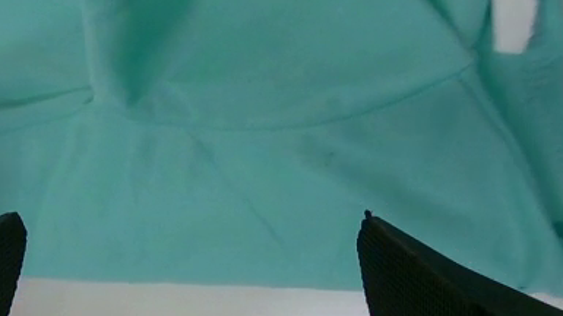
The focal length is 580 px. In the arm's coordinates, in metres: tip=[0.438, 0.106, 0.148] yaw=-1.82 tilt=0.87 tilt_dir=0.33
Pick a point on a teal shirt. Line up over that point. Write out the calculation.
Teal shirt: pixel (214, 100)
Where the gripper would land: (359, 155)
Offset right in the picture ~ -0.075 m
Offset up in the picture ~ 0.021 m
Picture right, in the arm's axes = (cos(yaw), sin(yaw)) = (cos(-1.82), sin(-1.82)) = (-0.247, -0.969)
Picture up, in the arm's axes = (-sin(yaw), cos(yaw)) = (0.969, -0.247)
Move = offset right * picture right + offset up * picture up = -0.075 * (-0.247, -0.969) + 0.021 * (0.969, -0.247) = (0.039, 0.067) m
Goal = tip + move = (0.438, 0.106) + (0.039, 0.067) = (0.477, 0.173) m
Length of the move = sqrt(0.039**2 + 0.067**2) = 0.078 m
Lined up already (within 0.02 m)? 0.078 >= 0.02, so no
